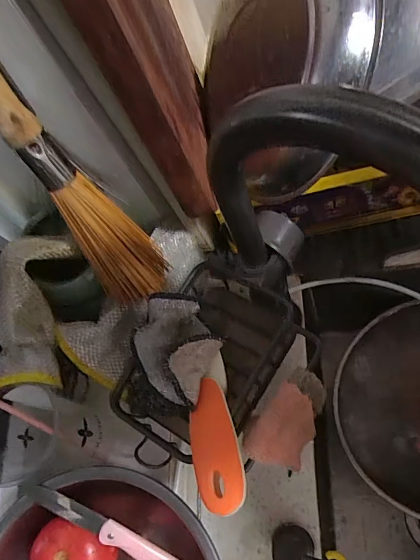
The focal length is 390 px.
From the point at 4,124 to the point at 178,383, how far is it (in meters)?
0.217

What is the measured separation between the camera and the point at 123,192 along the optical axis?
0.452 meters

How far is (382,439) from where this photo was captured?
51.8 cm

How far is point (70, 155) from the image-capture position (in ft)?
1.351

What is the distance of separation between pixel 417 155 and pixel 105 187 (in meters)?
0.346

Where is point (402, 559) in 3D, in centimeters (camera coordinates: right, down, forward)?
(28.1, 41.0, 47.7)

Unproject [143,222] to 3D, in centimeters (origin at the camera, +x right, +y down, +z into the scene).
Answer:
(-7.2, -5.6, 48.5)

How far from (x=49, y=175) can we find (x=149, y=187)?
5.31 inches

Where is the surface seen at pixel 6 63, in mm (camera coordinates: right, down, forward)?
(-145, -148, 341)

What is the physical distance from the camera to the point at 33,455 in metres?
0.404

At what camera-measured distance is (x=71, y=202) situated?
0.346 metres

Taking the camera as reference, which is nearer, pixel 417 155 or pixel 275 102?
pixel 417 155

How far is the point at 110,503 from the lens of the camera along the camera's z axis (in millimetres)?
392

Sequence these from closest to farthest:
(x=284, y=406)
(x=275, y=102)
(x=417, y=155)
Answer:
(x=417, y=155) < (x=275, y=102) < (x=284, y=406)

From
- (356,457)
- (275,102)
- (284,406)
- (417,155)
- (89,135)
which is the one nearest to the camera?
(417,155)

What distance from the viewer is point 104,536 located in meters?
0.334

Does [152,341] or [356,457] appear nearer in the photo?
[152,341]

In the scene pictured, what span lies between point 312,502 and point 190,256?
0.318 meters

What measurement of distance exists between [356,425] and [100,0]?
537 millimetres

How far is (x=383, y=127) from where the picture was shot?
153 mm

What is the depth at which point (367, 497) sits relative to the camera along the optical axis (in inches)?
21.66

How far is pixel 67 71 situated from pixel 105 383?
0.272 m

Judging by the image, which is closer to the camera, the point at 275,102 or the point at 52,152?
the point at 275,102
